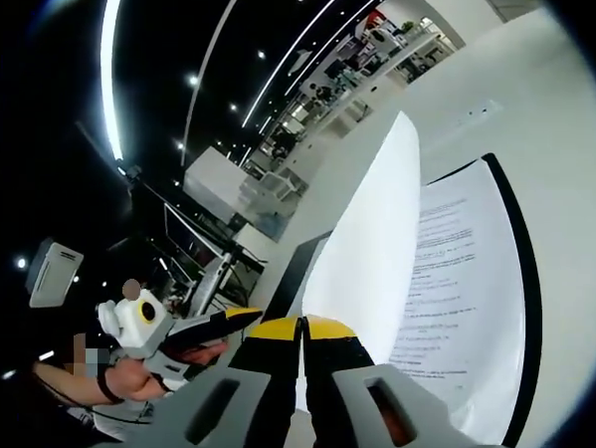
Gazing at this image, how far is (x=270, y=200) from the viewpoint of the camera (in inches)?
149.11

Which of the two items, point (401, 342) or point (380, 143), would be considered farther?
point (380, 143)

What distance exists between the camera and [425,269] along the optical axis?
0.19m

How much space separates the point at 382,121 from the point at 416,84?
25.7 centimetres

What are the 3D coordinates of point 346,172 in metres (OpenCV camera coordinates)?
(0.155, -0.163, 0.643)

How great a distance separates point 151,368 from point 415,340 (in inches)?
10.88

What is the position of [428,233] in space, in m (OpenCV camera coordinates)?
(0.158, 0.011, 0.220)

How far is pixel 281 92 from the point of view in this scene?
4716mm

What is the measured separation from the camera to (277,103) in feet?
15.97

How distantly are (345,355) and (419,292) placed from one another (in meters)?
0.16

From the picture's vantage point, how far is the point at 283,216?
13.115ft

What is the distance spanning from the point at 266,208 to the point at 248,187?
1.751ft

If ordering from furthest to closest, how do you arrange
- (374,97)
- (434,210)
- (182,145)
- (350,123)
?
(182,145), (350,123), (374,97), (434,210)

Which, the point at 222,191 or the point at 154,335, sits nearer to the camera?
the point at 154,335

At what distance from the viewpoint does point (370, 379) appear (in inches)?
2.01

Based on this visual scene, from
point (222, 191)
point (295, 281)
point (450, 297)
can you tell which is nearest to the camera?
point (450, 297)

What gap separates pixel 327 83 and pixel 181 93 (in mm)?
3729

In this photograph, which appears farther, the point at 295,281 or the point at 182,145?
the point at 182,145

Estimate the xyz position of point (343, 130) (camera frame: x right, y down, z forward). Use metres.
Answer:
(0.672, -1.369, 2.831)

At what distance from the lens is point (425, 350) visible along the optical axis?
0.437 ft

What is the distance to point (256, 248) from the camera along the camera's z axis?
2.01 metres

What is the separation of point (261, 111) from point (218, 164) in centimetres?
182.9

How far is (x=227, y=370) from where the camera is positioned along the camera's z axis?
0.05 m
